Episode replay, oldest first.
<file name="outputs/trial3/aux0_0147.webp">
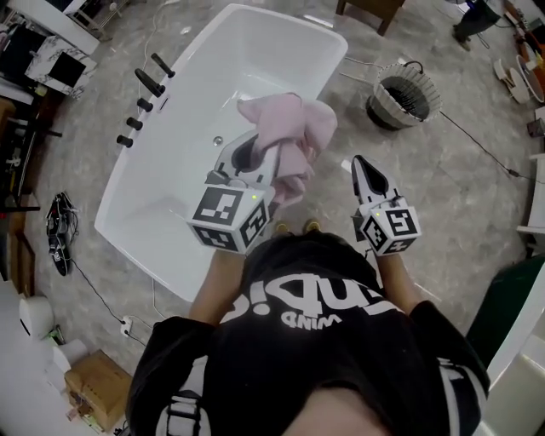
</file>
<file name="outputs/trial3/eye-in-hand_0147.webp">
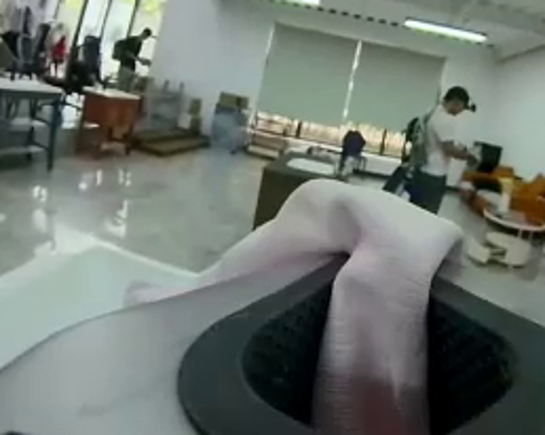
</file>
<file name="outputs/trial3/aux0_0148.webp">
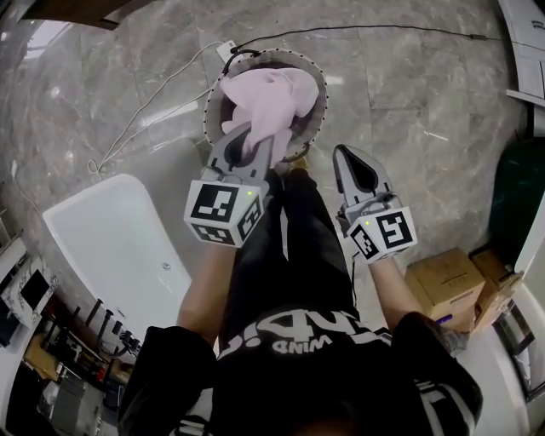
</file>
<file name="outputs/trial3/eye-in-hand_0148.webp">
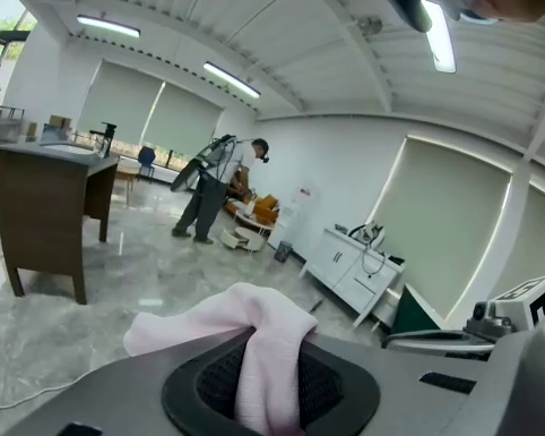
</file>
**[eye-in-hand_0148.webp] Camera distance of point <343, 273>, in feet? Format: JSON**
{"answer_ft": 6.0}

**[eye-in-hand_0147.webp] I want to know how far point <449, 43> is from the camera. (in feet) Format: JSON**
{"answer_ft": 12.4}

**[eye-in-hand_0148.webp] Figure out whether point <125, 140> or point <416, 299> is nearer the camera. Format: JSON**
{"answer": "point <416, 299>"}

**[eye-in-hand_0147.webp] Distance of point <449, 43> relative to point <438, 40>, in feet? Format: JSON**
{"answer_ft": 0.6}

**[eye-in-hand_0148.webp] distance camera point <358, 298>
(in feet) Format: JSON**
{"answer_ft": 5.3}

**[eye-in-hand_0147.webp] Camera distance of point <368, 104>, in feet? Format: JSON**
{"answer_ft": 14.3}

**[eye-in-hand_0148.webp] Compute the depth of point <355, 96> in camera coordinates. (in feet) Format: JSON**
{"answer_ft": 8.1}

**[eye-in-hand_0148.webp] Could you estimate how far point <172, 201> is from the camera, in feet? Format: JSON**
{"answer_ft": 9.7}

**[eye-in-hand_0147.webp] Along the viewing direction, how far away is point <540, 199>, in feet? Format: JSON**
{"answer_ft": 10.1}

